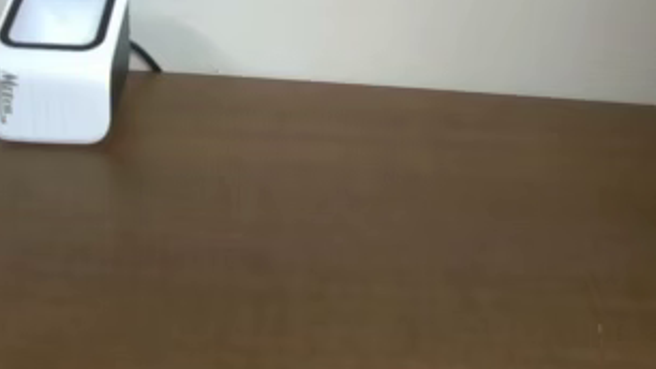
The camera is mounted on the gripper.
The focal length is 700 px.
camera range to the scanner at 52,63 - 0.463 metres
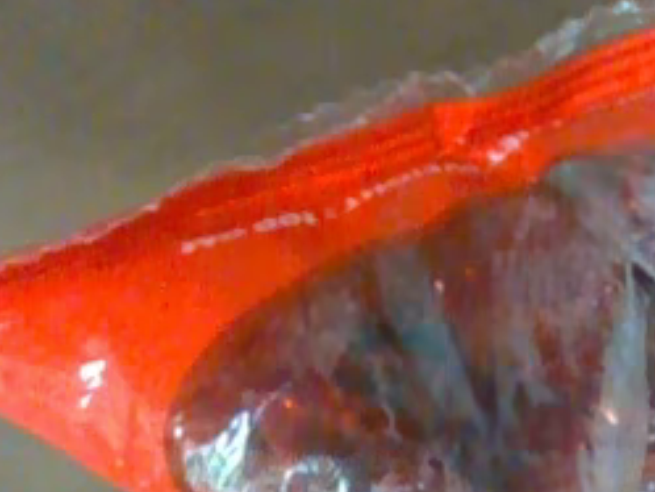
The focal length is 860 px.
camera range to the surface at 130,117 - 0.142 metres
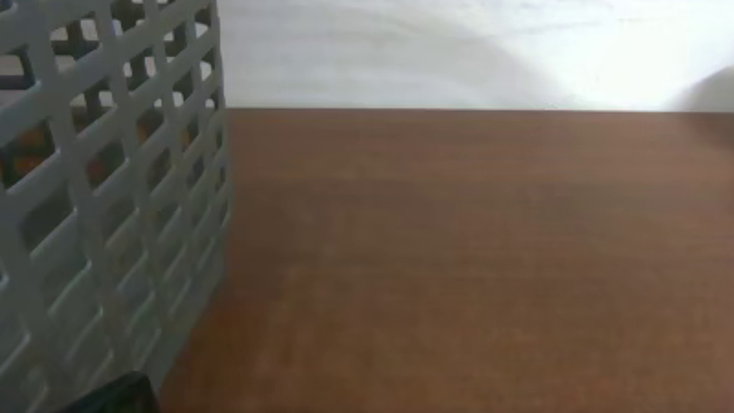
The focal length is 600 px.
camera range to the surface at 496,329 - 0.340 metres
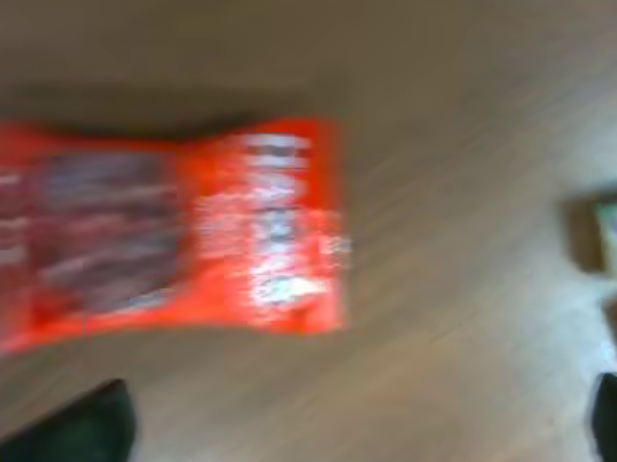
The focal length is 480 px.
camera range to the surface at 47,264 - 0.250 metres
